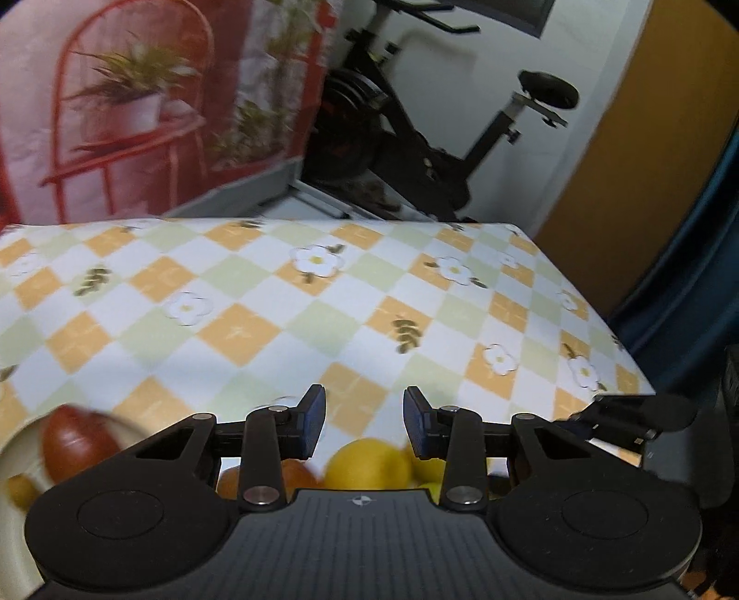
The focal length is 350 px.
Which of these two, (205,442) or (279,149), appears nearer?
(205,442)

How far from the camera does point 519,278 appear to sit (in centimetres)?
47.4

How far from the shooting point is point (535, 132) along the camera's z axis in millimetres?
1111

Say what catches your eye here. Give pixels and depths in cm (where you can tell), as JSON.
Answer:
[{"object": "lemon", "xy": [370, 466], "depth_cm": 18.8}, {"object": "apple", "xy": [76, 443]}, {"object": "exercise bike", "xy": [416, 139], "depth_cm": 97.4}]

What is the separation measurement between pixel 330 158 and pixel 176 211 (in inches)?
27.15

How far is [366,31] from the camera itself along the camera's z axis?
0.930 metres

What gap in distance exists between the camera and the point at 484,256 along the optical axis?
489mm

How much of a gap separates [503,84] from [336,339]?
4.287ft

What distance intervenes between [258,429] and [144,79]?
2.602 ft

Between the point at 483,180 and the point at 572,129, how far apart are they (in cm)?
46.2

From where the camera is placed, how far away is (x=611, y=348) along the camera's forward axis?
16.61 inches

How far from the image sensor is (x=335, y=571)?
41 mm

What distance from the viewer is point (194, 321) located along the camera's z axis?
0.284 metres

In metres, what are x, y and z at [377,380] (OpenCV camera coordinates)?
(0.012, 0.059, 0.294)

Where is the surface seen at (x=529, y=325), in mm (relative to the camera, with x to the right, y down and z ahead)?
(212, 17, 404)

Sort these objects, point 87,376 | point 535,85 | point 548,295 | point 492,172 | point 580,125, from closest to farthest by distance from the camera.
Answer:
1. point 87,376
2. point 548,295
3. point 535,85
4. point 580,125
5. point 492,172

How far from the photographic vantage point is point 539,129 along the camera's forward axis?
109.6cm

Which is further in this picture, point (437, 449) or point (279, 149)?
point (279, 149)
